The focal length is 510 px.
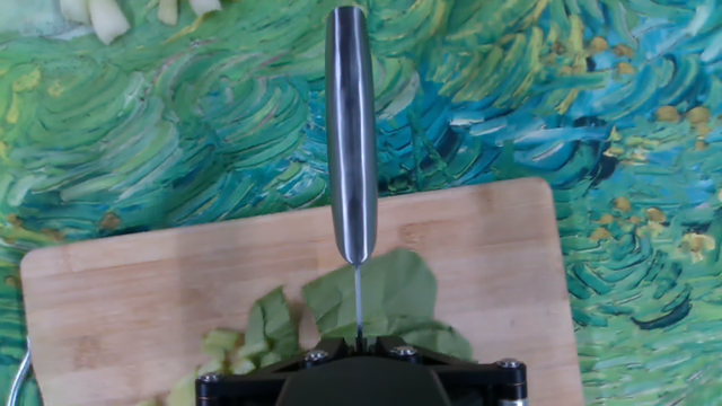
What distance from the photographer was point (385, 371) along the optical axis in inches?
3.62

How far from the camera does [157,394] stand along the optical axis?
23.2 cm

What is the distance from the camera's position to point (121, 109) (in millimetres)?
279

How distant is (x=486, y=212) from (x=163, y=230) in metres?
0.185

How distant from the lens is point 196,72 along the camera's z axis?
0.905 feet

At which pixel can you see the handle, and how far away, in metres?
(351, 135), 0.132 metres

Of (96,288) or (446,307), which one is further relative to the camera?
(96,288)

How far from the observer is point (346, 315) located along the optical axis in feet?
0.719

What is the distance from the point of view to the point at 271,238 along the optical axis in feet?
0.784

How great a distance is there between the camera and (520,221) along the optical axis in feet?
0.722

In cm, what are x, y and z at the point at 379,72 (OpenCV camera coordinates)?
(4.6, -5.8, 25.4)

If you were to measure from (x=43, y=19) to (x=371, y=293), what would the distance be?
278 millimetres

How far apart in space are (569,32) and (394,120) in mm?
115

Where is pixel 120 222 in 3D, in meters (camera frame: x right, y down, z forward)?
(-0.112, 0.035, 0.263)

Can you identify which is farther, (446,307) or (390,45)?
(390,45)

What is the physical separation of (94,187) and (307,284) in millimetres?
145

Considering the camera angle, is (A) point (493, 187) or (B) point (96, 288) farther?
(B) point (96, 288)

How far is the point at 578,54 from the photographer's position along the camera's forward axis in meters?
0.237
